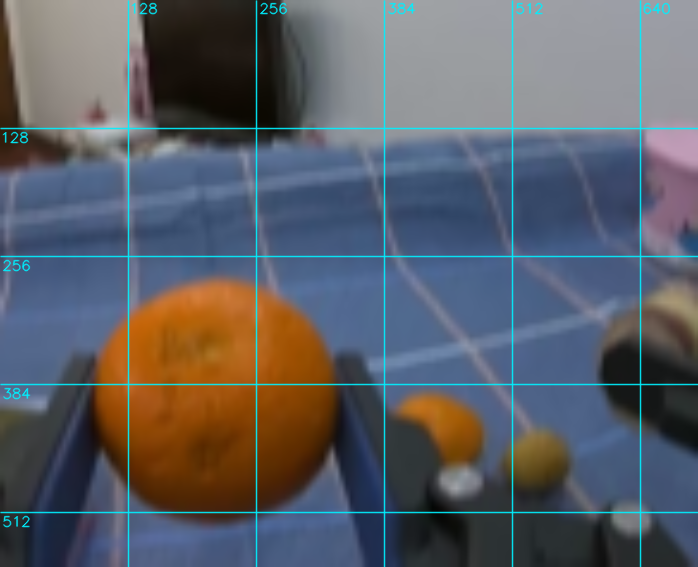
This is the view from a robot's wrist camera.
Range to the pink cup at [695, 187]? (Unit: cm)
36.3 cm or so.

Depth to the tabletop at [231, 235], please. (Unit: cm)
I'd estimate 39.6 cm.

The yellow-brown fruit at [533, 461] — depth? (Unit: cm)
Roughly 21.6 cm.

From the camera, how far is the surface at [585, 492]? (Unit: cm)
21.9 cm or so.

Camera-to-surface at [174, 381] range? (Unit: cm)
Approximately 9.3 cm.

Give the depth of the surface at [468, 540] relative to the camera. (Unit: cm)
It's 7.4 cm away.

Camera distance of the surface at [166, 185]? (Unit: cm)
I'd estimate 40.2 cm.

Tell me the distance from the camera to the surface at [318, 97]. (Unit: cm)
Around 166.9 cm.

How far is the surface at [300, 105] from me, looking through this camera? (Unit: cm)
About 171.6 cm from the camera.

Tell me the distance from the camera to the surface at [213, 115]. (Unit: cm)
It's about 183.2 cm away.

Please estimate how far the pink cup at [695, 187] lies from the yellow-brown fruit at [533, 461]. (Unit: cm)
26.1 cm

